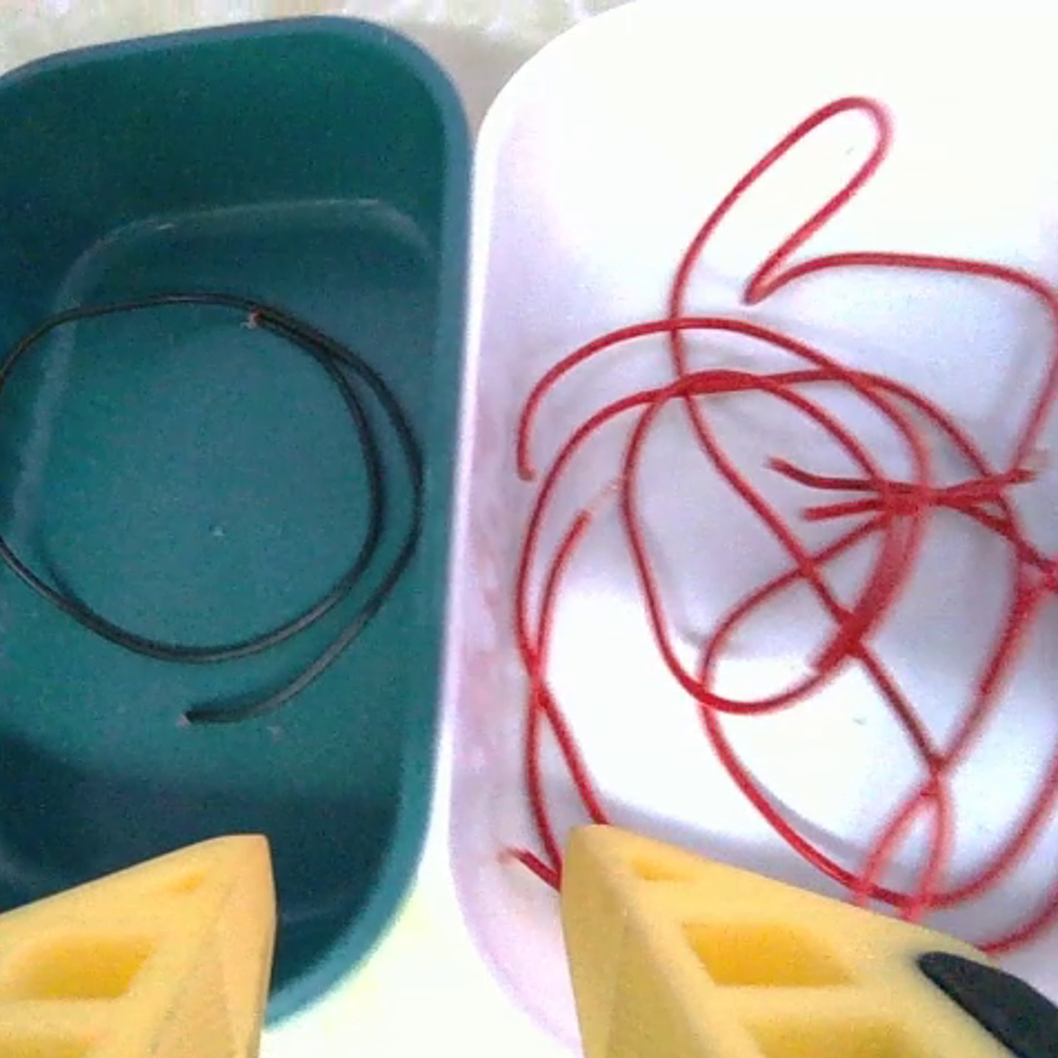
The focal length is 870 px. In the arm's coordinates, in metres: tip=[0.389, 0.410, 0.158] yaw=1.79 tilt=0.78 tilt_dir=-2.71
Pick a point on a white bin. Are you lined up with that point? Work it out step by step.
White bin: pixel (574, 134)
Spot straight below the gripper: (527, 845)
Error right in the image ~ 0.029 m
Error up in the image ~ 0.179 m
Image right, in the arm's axes = (cos(yaw), sin(yaw)) = (cos(1.79), sin(1.79)) = (-0.217, 0.976)
Image up, in the arm's axes = (-sin(yaw), cos(yaw)) = (-0.976, -0.217)
Move = error right * image right + error up * image up = 0.029 * (-0.217, 0.976) + 0.179 * (-0.976, -0.217) = (-0.181, -0.011) m
Target = tip + move = (0.389, 0.410) + (-0.181, -0.011) = (0.208, 0.399) m
Length of the move = sqrt((-0.181)**2 + (-0.011)**2) = 0.181 m
Lined up (within 0.02 m)? 0.181 >= 0.02, so no
